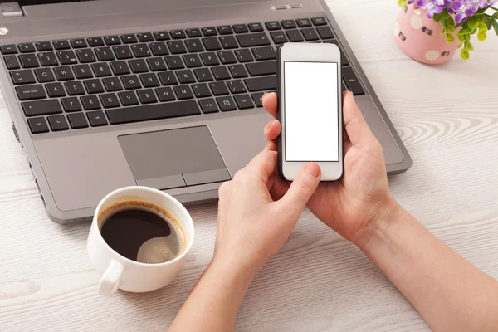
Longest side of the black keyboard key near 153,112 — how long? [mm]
about 89 mm

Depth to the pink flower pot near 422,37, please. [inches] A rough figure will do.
about 43 in

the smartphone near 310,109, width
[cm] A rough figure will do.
about 6 cm

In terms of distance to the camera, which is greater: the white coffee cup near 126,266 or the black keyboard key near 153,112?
the black keyboard key

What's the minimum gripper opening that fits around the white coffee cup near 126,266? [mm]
about 83 mm

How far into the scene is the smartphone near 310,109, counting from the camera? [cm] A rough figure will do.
about 90 cm

